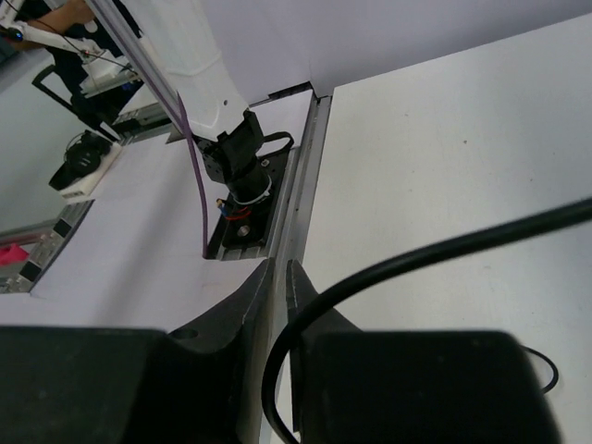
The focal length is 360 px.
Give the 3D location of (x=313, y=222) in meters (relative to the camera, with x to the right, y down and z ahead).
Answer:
(0.023, -0.007, 0.491)

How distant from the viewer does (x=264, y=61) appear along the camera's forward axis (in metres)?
0.73

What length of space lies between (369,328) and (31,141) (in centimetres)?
269.4

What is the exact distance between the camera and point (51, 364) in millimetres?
32

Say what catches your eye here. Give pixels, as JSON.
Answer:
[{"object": "cord", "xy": [415, 254]}]

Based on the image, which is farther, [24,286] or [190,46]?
[24,286]

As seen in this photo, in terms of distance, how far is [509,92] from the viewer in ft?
1.66

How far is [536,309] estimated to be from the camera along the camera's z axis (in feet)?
1.02

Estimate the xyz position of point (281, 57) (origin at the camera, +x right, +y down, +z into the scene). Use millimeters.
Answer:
(-29, -340, 722)

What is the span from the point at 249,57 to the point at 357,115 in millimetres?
274

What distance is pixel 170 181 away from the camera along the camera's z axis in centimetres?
73.5

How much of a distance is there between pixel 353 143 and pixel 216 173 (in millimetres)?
221

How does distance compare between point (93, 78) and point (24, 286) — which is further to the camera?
point (93, 78)

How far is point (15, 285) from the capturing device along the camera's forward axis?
0.67 m

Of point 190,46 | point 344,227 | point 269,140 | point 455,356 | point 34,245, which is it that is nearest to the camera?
point 455,356

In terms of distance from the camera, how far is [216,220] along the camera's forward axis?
0.59 metres

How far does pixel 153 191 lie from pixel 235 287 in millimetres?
695

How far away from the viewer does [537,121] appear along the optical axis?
1.479ft
